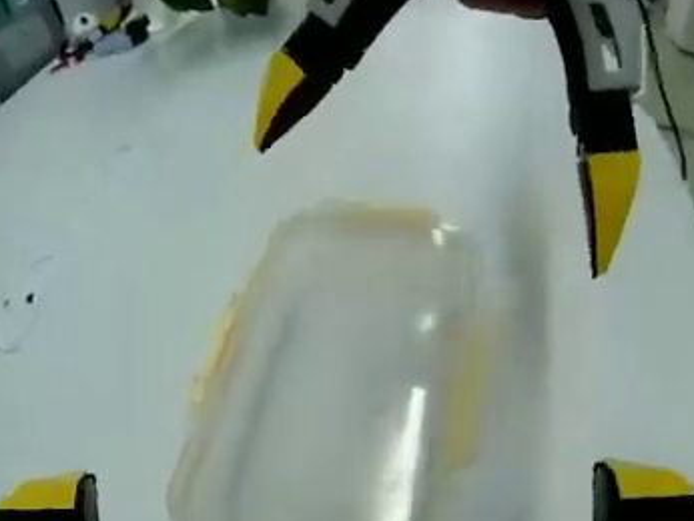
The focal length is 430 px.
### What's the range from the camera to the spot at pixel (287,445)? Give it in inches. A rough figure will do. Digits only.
9

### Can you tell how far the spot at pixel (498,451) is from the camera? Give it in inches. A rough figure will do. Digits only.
8

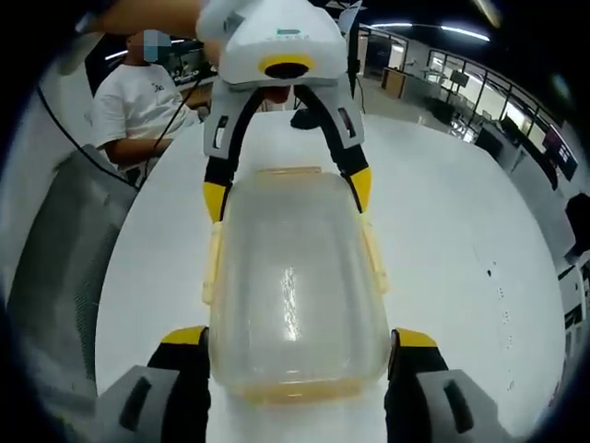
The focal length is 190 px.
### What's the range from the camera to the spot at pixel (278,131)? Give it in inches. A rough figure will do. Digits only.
15

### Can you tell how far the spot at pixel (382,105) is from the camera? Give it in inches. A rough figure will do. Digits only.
102

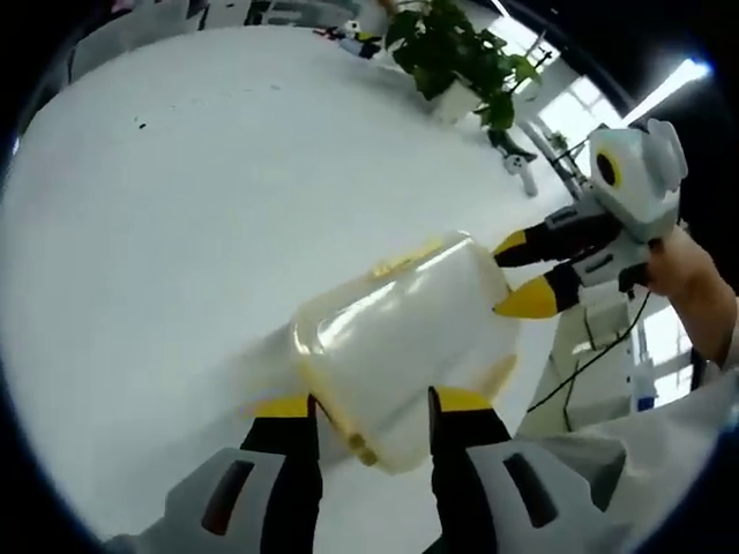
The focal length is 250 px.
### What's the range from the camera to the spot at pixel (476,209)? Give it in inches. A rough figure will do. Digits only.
14

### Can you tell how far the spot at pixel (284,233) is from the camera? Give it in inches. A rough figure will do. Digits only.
8

